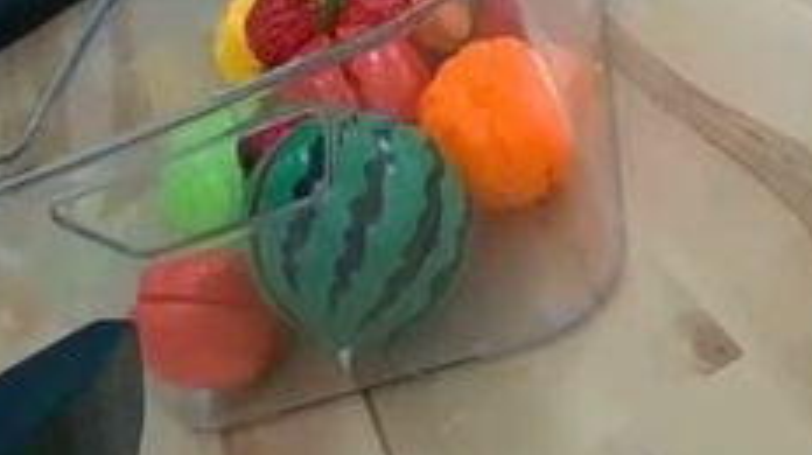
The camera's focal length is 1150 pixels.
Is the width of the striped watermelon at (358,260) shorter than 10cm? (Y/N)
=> Y
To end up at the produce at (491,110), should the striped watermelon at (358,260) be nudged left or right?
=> right
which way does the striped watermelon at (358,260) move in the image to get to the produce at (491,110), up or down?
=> up
